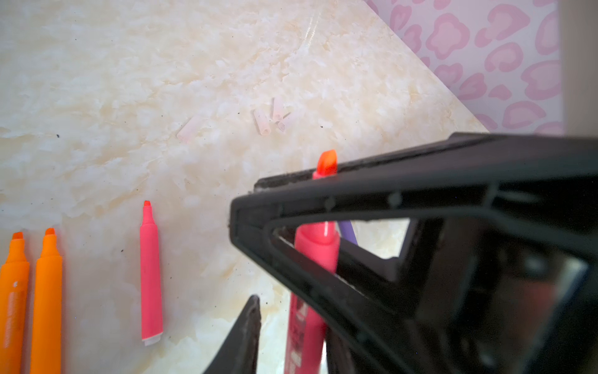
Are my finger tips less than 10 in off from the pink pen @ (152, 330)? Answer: Yes.
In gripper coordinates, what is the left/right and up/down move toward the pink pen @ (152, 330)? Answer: Left by 4.6 in, then down by 3.8 in.
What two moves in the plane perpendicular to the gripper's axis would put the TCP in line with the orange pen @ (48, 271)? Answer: Left by 8.0 in, then down by 2.0 in.
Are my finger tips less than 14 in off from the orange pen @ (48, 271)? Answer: Yes.
